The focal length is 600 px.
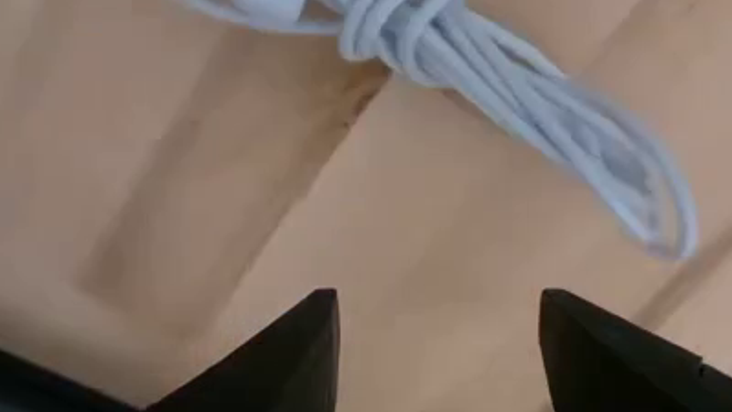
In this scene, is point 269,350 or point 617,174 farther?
point 617,174

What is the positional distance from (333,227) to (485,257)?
0.052 m

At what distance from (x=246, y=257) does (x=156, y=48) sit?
0.234ft

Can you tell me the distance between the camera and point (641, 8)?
0.172m

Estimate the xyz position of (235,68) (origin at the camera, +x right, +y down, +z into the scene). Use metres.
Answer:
(-0.038, -0.040, 0.174)

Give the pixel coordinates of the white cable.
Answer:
(423, 24)

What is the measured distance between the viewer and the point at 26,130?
0.587 ft

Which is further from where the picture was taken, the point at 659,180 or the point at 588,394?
the point at 659,180

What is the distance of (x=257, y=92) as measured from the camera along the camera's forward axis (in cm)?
17.7

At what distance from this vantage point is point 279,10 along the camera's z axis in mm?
149

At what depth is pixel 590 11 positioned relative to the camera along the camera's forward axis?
0.172 meters

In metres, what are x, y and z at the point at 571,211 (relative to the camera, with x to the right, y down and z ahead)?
(0.068, 0.002, 0.191)

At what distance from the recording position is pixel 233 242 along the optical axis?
198 mm

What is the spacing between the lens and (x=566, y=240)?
0.644 feet

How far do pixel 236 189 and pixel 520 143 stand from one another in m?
0.091

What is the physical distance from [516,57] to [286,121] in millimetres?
71

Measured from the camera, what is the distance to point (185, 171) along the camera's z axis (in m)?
0.187

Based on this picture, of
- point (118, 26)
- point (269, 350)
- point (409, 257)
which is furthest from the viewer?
point (409, 257)
